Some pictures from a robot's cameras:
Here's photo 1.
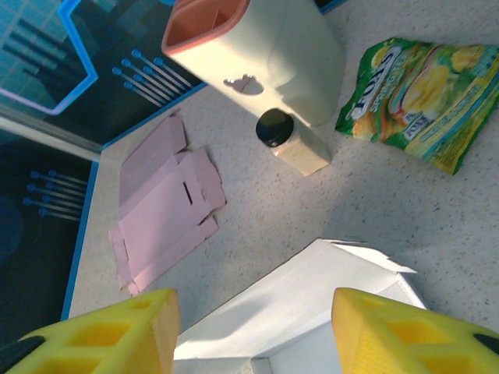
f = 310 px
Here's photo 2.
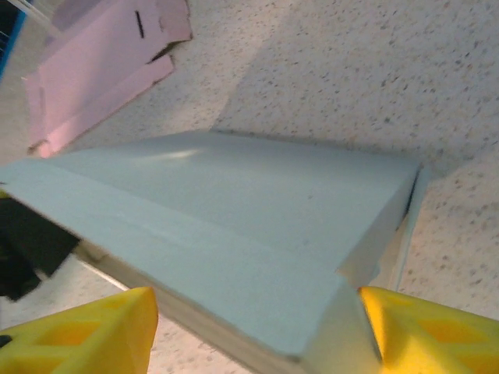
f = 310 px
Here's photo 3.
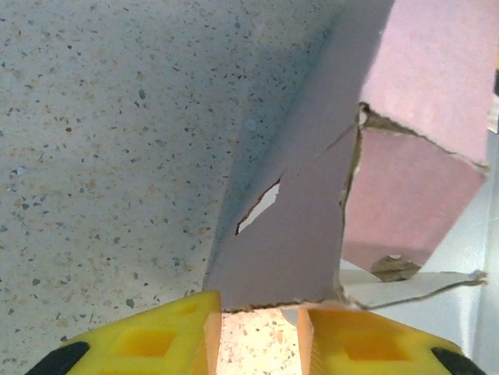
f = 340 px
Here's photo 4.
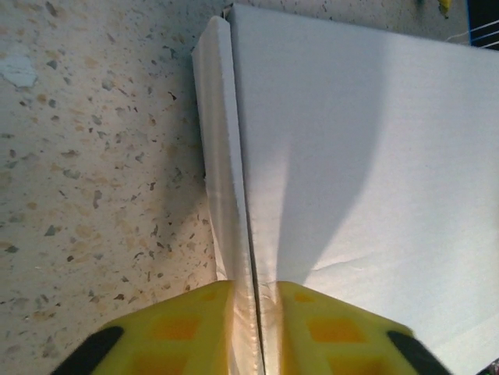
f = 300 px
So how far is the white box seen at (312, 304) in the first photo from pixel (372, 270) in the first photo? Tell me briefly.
roughly 62 mm

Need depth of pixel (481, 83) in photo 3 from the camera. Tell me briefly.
Maybe 70 mm.

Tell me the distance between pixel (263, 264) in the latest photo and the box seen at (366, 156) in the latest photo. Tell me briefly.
Close to 66 mm.

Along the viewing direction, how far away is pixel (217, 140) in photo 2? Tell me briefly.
The camera is 258 mm from pixel (217, 140) in photo 2.

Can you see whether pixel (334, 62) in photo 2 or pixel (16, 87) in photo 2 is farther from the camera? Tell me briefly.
That's pixel (16, 87) in photo 2.

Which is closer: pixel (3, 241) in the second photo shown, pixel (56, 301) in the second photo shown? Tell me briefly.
Should be pixel (3, 241) in the second photo shown.

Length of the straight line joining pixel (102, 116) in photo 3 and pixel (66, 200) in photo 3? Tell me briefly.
They're about 46 mm apart.

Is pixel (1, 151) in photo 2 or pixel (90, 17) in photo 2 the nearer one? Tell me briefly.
Closer: pixel (90, 17) in photo 2

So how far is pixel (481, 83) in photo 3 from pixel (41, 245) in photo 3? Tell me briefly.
Around 163 mm, point to point.

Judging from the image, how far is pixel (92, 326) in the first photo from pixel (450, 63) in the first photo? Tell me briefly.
roughly 356 mm

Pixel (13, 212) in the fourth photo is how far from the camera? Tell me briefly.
About 72 mm.

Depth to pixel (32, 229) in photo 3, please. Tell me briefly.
It's about 144 mm away.

